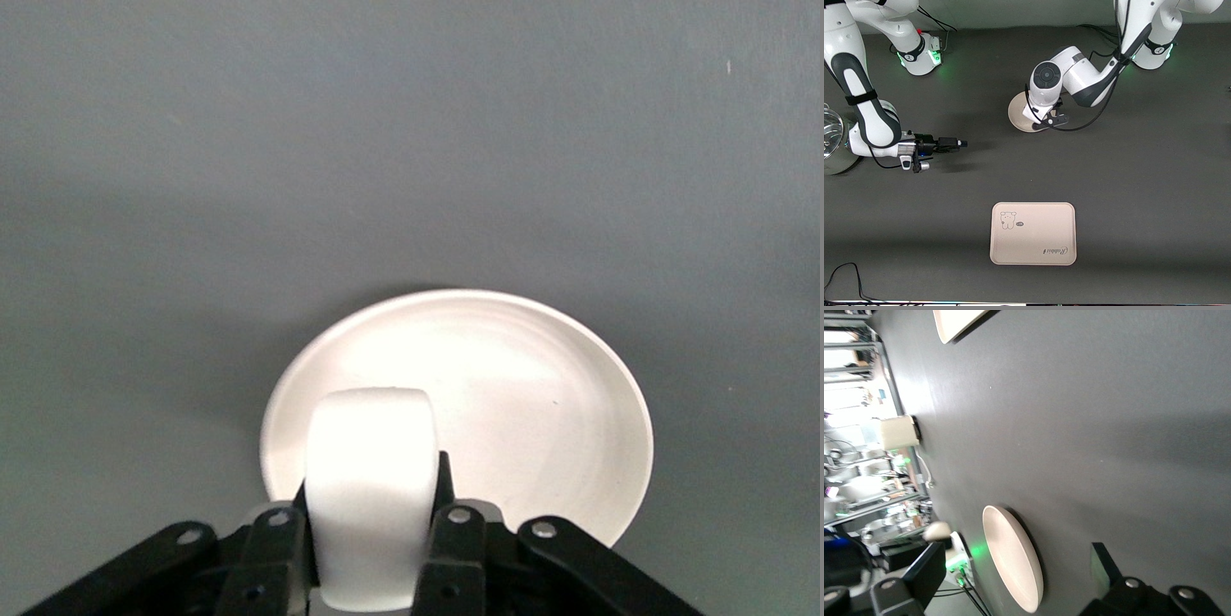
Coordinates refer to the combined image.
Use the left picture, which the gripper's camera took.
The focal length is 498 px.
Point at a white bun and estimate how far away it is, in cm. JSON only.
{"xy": [370, 493], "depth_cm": 12.3}
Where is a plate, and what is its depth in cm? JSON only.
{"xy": [526, 411], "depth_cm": 27.3}
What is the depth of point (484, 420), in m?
0.276
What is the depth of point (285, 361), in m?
0.265
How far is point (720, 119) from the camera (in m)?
0.219
